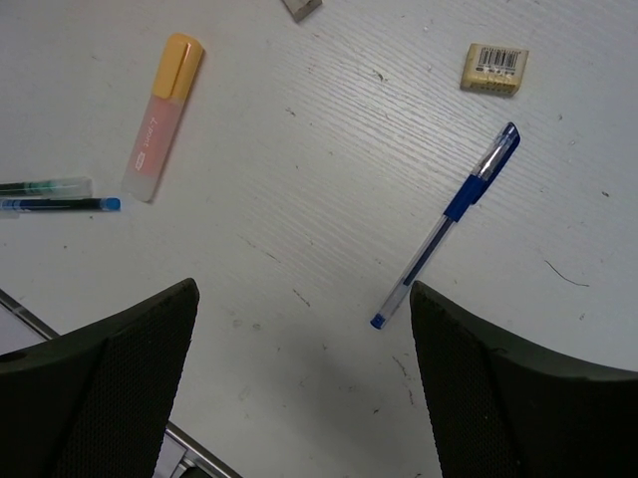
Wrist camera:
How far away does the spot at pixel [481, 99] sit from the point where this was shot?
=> around 23.5 centimetres
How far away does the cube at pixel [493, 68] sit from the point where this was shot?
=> around 22.1 centimetres
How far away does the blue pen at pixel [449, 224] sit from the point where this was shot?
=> around 24.2 centimetres
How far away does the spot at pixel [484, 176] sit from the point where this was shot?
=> around 23.3 centimetres
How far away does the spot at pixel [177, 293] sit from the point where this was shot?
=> around 13.1 centimetres
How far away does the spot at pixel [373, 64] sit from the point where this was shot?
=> around 24.8 centimetres
